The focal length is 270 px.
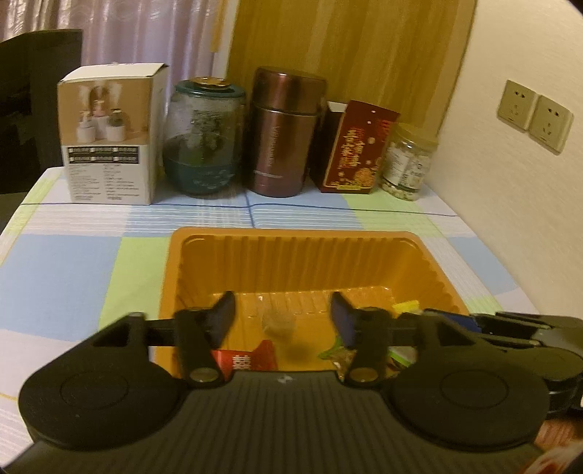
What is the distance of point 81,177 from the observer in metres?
0.29

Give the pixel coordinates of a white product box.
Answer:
(109, 135)

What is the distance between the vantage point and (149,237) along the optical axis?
0.999 feet

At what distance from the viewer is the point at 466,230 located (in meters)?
0.49

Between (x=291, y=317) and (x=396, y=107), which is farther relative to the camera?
(x=396, y=107)

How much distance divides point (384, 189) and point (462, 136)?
9.53 inches

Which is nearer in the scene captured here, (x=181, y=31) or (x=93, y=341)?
(x=93, y=341)

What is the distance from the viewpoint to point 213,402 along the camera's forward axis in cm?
5.0

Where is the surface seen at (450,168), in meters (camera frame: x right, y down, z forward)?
(0.394, -0.145, 0.547)

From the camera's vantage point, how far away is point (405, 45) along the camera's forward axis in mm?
409

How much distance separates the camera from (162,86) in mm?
301

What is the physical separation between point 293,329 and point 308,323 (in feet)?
0.06

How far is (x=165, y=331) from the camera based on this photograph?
0.09m

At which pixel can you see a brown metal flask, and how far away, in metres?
[282, 131], 0.377 metres

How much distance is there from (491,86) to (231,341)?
659 mm

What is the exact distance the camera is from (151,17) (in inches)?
31.50

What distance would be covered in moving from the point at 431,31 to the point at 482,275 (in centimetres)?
49.4

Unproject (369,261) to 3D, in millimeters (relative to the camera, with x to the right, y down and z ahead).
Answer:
(95, 35, 293)

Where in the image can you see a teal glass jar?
[204,139]

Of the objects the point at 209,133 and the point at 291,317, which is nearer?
the point at 291,317
